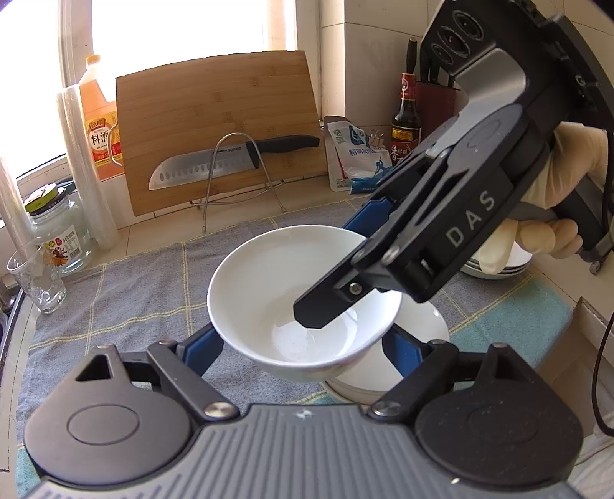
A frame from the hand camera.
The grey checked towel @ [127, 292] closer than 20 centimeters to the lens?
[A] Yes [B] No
[B] No
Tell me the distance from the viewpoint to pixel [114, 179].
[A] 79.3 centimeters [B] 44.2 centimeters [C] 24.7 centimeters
[B] 44.2 centimeters
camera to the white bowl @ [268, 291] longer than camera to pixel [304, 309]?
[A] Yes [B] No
[A] Yes
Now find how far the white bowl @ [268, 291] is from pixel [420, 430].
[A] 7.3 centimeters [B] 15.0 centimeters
[B] 15.0 centimeters
